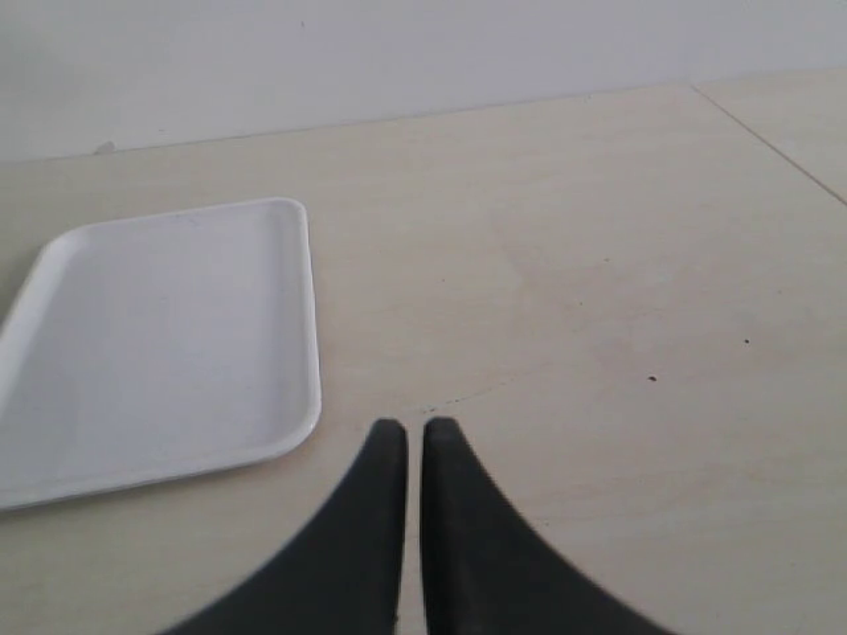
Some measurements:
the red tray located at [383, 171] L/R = not in view
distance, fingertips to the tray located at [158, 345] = 31.9 cm
